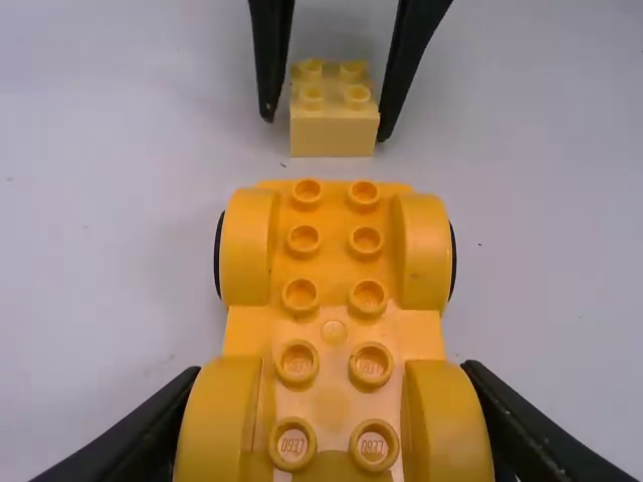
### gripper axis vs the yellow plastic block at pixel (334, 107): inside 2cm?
no

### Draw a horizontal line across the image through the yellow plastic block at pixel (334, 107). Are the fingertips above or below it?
below

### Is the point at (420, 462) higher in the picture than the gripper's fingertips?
no

